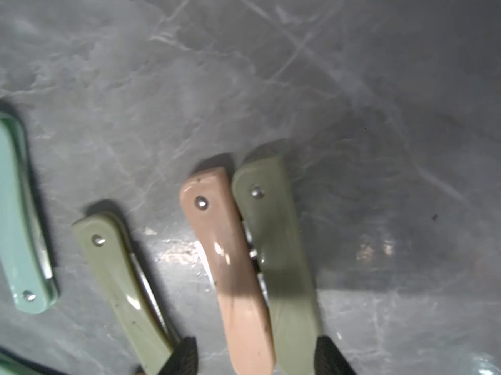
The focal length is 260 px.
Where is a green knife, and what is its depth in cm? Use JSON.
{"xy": [261, 183], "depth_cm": 10.1}
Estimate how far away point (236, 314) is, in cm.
12.0
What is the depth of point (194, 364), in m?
0.094
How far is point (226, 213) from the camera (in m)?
0.108
